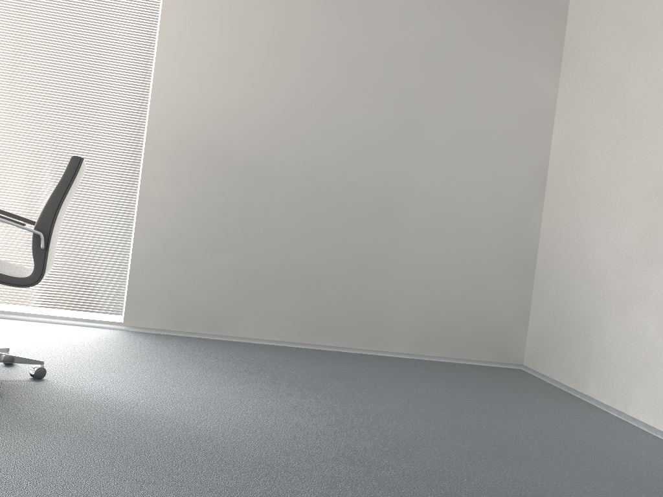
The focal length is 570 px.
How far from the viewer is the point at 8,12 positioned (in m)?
4.05

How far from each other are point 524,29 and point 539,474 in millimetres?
3528

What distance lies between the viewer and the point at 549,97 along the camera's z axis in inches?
180

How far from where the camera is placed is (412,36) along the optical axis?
4.40 metres

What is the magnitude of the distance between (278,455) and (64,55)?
134 inches

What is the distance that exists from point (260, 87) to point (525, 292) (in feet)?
8.55

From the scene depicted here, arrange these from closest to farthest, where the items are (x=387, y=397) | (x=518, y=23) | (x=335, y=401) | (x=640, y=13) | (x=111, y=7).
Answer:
(x=335, y=401) → (x=387, y=397) → (x=640, y=13) → (x=111, y=7) → (x=518, y=23)

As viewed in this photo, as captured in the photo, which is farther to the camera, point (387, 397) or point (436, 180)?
point (436, 180)

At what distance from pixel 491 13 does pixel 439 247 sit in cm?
187

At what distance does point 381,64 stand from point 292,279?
1765 mm

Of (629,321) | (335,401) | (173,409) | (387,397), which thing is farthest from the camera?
(629,321)

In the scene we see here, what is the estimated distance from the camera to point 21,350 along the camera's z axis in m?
3.19

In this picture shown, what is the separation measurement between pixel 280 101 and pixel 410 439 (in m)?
2.72

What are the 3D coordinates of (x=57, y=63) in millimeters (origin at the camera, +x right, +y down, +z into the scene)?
(-1958, -1328, 4110)

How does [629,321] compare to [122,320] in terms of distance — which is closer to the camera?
[629,321]

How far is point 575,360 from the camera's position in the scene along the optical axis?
3.90 meters

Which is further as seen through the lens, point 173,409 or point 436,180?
point 436,180

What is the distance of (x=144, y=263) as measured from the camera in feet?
13.7

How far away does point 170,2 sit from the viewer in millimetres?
4140

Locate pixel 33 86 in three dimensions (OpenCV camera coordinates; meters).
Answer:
(-2.12, -1.15, 4.09)

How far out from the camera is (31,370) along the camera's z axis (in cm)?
269

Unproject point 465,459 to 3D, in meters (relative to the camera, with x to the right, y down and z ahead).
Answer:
(0.54, 0.85, 2.32)

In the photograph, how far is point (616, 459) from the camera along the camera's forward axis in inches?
101
